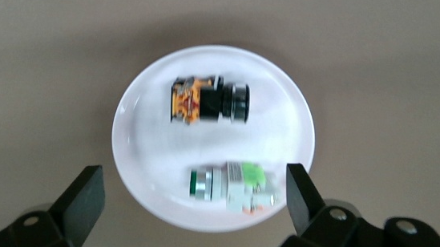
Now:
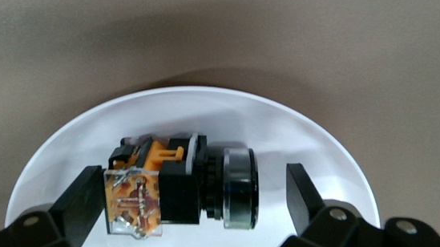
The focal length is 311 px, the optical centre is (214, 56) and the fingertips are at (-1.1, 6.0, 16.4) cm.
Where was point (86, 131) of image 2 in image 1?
[157, 73]
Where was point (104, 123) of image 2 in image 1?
[168, 68]
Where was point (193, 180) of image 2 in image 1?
[217, 93]
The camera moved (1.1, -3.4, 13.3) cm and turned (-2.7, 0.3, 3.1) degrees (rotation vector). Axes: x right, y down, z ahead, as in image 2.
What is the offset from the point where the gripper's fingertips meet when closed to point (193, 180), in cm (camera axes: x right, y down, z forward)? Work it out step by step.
In image 1: (217, 93)
Lens distortion: small
Corrected for the turn = (217, 93) rotated by (2.7, -0.3, -3.1) degrees = (217, 78)
Disparity in y = 78 - 180 = -102 px
Pixels from centre = 78 - 56 = 22 px
Depth = (focal length · move down - pixels from centre · move ahead) / disparity = (311 · (-3.4) - 22 · 13.3) / (-102) = (-1057.4 - 292.6) / (-102) = -1350 / (-102) = 13.2 cm
Right of the camera = (x - centre x) · depth / focal length = (193 - 214) · 13.2 / 311 = -0.9 cm
Down from the camera = (y - centre y) · depth / focal length = (180 - 56) · 13.2 / 311 = 5.3 cm
Offset = (right, down, depth) - fingertips = (-0.9, 5.3, 13.2) - (-1.1, 6.0, 16.4) = (0.2, -0.7, -3.2) cm
Between the fingers? maybe
